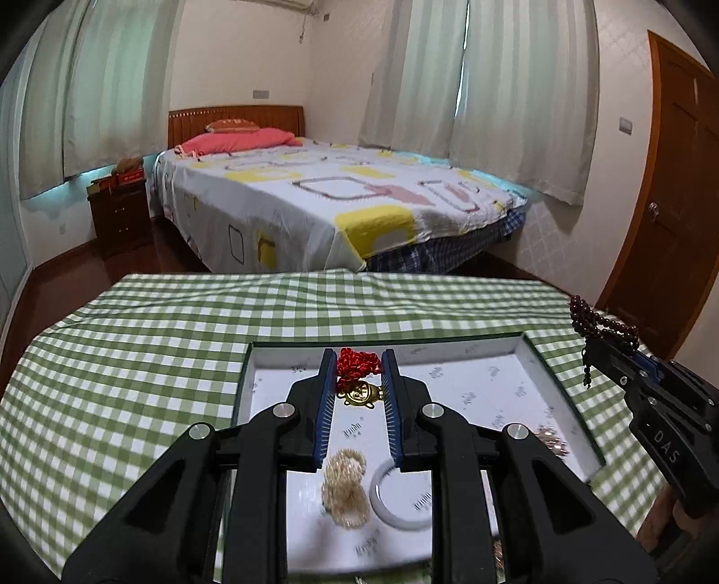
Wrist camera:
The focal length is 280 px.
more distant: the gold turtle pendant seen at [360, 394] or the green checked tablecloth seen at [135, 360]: The green checked tablecloth.
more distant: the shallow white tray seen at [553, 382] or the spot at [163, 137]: The spot at [163, 137].
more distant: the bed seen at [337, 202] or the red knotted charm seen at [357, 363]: The bed.
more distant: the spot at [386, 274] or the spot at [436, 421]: The spot at [386, 274].
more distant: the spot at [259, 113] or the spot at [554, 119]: The spot at [259, 113].
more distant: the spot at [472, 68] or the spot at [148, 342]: The spot at [472, 68].
